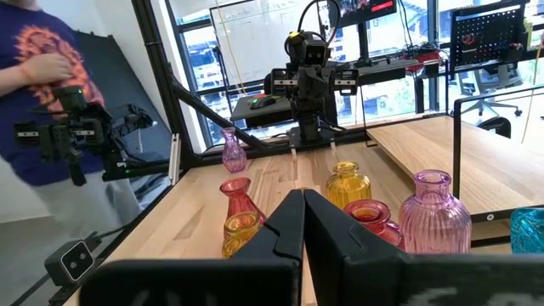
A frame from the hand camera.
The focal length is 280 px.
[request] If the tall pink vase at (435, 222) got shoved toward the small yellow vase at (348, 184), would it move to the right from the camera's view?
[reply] no
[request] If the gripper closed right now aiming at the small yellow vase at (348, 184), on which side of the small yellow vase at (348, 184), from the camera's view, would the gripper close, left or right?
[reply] left
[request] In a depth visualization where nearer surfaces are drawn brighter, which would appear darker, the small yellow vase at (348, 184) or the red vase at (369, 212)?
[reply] the small yellow vase
